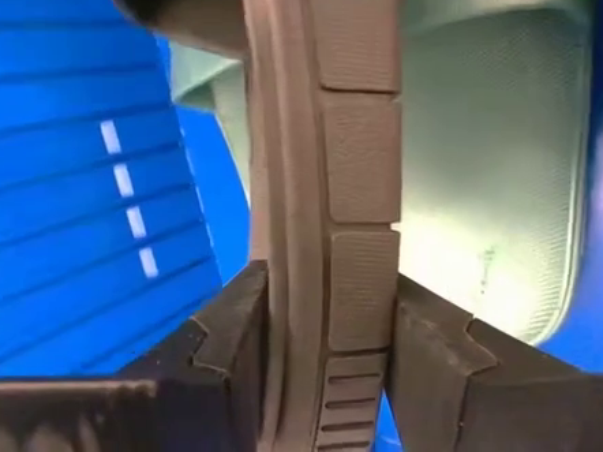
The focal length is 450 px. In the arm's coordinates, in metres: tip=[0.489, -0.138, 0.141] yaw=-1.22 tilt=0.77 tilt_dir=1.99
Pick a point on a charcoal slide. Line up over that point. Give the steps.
Charcoal slide: pixel (321, 165)
Spot straight below the gripper: (490, 179)
Offset right in the image ≈ 0.009 m, ignoring height (the point only appears left of the landing spot because of the viewpoint)
Offset up in the image ≈ 0.035 m
Image right, in the arm's axes = (cos(yaw), sin(yaw)) = (cos(-1.22), sin(-1.22)) = (0.344, -0.939)
Image up, in the arm's axes = (-sin(yaw), cos(yaw)) = (0.939, 0.344)
Move = offset right × image right + offset up × image up = 0.009 × (0.344, -0.939) + 0.035 × (0.939, 0.344) = (0.036, 0.004) m
Goal = tip + move = (0.489, -0.138) + (0.036, 0.004) = (0.525, -0.134) m
Length of the move = √(0.036² + 0.004²) = 0.036 m
Lined up to begin with (within 0.02 m)? 0.036 ≥ 0.02, so no
